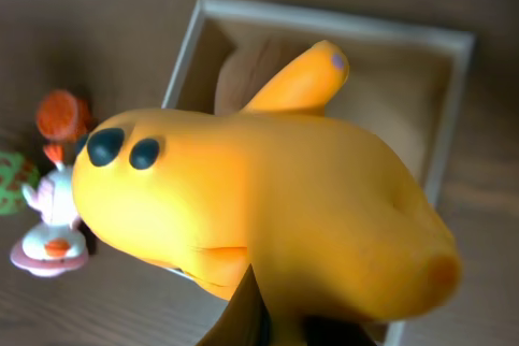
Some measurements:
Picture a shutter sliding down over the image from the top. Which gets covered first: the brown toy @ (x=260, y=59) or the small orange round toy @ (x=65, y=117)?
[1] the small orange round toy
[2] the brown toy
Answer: 2
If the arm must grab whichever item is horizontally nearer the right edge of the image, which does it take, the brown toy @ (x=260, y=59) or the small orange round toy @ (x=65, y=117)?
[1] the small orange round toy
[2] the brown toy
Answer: 2
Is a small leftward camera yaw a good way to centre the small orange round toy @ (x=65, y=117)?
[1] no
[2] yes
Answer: 2
